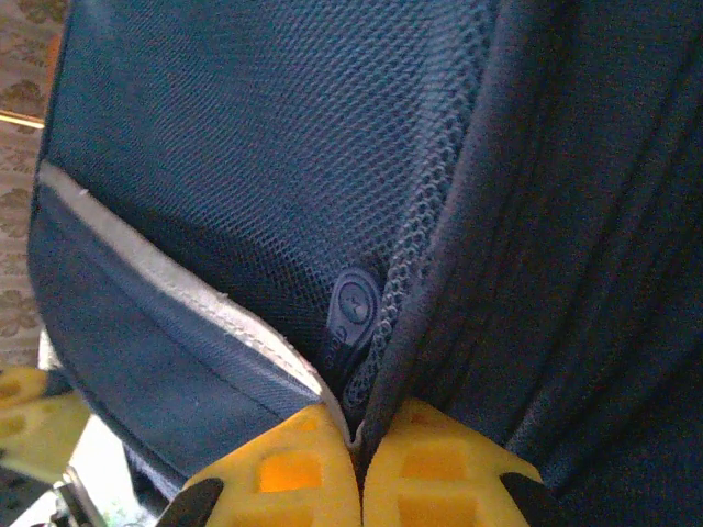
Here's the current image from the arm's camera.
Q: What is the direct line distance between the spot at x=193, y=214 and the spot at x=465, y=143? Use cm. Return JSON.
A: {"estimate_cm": 9.0}
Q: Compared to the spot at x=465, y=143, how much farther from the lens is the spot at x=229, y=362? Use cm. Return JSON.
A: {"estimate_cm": 4.1}
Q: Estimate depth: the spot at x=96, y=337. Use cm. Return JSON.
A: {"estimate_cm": 15.4}
